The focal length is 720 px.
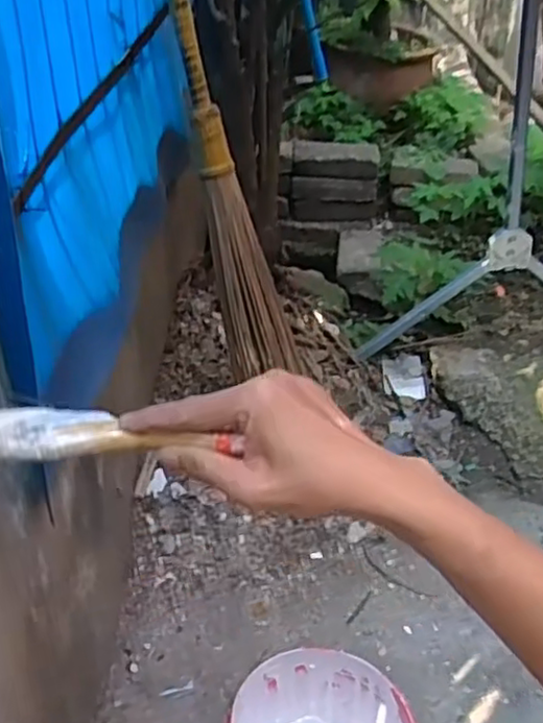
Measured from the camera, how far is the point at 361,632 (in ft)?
3.039

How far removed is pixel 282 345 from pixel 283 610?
1.209ft

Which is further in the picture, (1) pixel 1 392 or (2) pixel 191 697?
(2) pixel 191 697

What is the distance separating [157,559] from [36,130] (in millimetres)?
588

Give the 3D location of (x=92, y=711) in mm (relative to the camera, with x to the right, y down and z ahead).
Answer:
(-214, 417, 810)

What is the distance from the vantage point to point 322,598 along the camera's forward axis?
98.2 centimetres

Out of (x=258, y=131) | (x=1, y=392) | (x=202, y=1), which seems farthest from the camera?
(x=258, y=131)

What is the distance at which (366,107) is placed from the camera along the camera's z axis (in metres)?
2.060

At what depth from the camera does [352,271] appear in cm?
169.7

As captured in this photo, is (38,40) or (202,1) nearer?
(38,40)

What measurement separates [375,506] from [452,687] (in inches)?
25.11

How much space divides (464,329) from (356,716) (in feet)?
3.215

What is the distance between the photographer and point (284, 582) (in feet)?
3.280

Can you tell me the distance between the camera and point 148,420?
0.393 meters

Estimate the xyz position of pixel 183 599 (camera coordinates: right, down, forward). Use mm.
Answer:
(-124, 335, 974)

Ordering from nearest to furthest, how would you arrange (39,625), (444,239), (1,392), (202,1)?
(1,392), (39,625), (202,1), (444,239)

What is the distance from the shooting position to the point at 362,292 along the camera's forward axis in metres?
1.713

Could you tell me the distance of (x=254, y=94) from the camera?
128.8 centimetres

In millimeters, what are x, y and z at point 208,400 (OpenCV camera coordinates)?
(-34, 21, 381)

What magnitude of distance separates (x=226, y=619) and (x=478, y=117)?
64.41 inches

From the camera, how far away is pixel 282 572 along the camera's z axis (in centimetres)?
100.9

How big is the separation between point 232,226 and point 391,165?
1036mm

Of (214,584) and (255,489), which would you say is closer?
(255,489)
